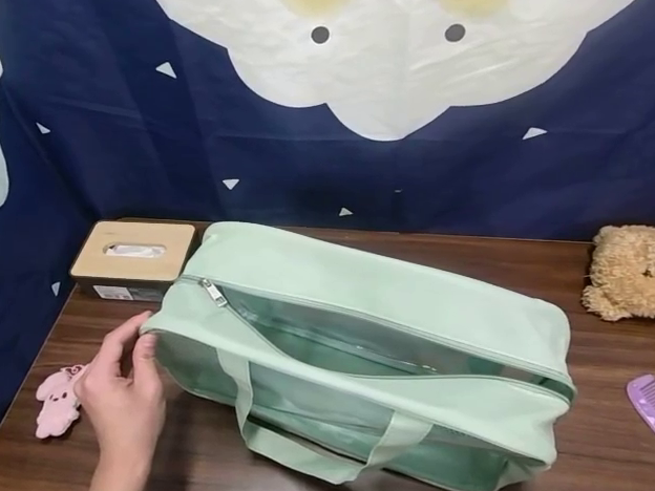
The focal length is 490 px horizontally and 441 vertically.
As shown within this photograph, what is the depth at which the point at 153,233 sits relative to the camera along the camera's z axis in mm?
721

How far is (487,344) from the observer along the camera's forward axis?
38.8 cm

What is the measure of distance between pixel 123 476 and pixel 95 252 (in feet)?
1.342

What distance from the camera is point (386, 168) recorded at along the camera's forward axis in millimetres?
670

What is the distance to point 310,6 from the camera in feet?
1.640

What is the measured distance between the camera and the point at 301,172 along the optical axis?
0.692 metres

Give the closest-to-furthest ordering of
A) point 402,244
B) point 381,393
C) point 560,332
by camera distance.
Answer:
point 381,393
point 560,332
point 402,244

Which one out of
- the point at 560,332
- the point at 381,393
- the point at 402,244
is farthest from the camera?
the point at 402,244

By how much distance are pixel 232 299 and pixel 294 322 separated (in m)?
0.092

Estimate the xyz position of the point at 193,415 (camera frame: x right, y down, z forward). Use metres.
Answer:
(-0.164, 0.230, 0.584)

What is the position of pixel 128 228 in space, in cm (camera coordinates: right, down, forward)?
(-30.0, -2.8, 72.2)

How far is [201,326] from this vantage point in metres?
0.385

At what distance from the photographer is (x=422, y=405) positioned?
0.347 m

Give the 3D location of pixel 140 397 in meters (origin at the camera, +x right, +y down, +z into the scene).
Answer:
(-0.155, 0.139, 0.392)

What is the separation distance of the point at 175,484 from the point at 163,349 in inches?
7.21

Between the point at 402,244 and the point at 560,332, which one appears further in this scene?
the point at 402,244

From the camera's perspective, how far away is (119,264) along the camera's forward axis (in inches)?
26.99

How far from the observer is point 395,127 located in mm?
609

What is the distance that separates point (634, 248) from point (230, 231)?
0.513m

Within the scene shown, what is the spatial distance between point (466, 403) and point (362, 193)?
428 millimetres

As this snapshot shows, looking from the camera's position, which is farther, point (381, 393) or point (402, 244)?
point (402, 244)

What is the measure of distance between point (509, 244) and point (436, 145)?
0.247 m
